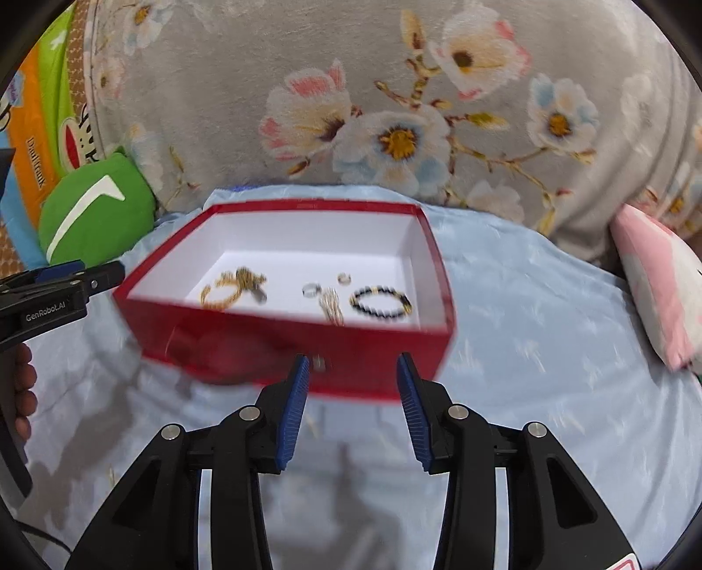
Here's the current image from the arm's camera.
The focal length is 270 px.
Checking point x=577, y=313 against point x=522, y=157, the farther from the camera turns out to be point x=522, y=157.
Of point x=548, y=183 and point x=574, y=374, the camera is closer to point x=574, y=374.
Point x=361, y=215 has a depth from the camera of 38 cm.
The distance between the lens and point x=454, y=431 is 7 cm.
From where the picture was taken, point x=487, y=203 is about 47 cm away.
